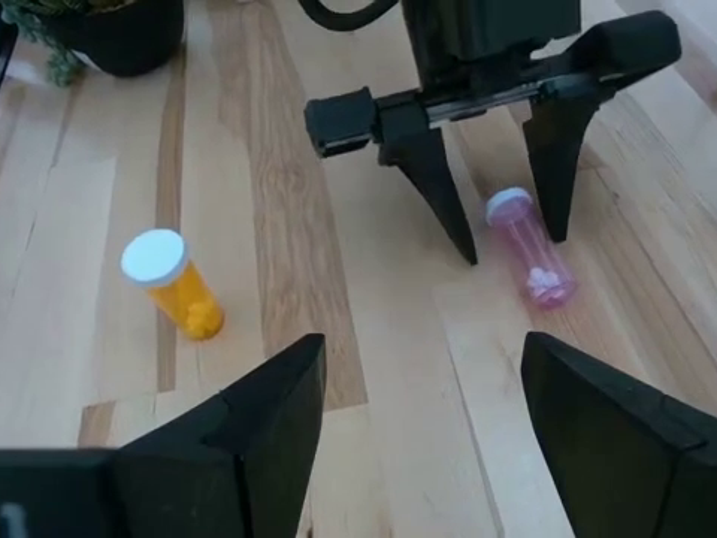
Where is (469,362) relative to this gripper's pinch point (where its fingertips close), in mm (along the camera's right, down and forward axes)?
(38, 26, 122)

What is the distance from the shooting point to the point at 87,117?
14.04 inches

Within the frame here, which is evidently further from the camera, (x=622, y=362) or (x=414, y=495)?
(x=622, y=362)

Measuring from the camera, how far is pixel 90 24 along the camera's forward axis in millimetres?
329

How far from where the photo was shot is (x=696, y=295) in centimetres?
24.0

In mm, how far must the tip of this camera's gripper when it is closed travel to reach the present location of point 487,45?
141

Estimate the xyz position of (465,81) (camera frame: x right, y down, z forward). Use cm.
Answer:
(5.4, -9.4, 23.9)

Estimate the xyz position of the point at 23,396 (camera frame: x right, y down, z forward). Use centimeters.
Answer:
(-16.2, 6.2, 24.0)

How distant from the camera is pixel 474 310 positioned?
0.806 ft

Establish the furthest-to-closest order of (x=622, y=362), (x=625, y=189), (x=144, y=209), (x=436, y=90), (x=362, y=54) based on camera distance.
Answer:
(x=362, y=54) → (x=144, y=209) → (x=625, y=189) → (x=436, y=90) → (x=622, y=362)

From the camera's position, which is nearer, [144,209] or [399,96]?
[399,96]

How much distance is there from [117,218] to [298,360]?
0.255 meters

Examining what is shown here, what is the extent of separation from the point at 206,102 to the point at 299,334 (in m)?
0.205

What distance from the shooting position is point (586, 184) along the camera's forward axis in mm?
286

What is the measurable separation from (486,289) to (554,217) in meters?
0.056

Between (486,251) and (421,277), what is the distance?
1.55 inches

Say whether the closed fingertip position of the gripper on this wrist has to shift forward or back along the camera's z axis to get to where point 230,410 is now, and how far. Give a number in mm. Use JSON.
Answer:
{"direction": "back", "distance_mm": 39}

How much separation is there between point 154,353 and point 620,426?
0.750 feet

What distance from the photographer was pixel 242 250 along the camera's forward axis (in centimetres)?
27.9

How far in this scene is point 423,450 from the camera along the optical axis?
21.0cm

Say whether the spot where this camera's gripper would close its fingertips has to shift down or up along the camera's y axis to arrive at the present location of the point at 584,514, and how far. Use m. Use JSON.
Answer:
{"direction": "down", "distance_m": 0.022}

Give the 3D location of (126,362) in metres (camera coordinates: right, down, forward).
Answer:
(-0.115, 0.046, 0.246)

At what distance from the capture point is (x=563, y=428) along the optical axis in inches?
3.35

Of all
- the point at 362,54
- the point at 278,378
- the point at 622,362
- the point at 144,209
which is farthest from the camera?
the point at 362,54

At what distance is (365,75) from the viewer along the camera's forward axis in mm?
360

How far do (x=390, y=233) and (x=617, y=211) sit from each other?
0.433 feet

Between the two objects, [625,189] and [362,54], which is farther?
[362,54]
